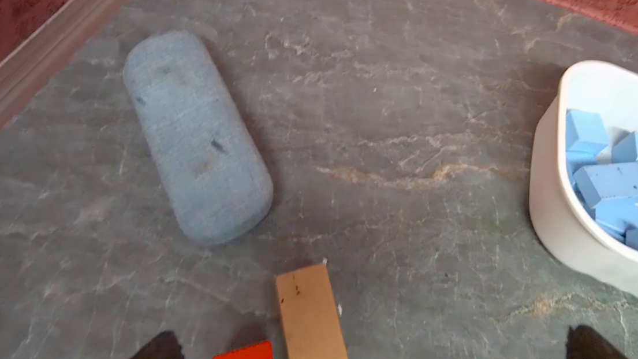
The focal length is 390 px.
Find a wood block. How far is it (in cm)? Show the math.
Pixel: (313, 330)
Endpoints: (284, 338), (340, 326)
Apparent span = sqrt((340 - 284)**2 + (338 - 326)**2) = 57 px
Physical span ~ 3.0 cm
Distance from the camera = focal length * physical span / apparent span = 390 * 3.0 / 57 = 20.5 cm
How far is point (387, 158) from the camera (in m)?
0.312
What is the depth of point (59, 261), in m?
0.228
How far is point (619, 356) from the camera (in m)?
0.081
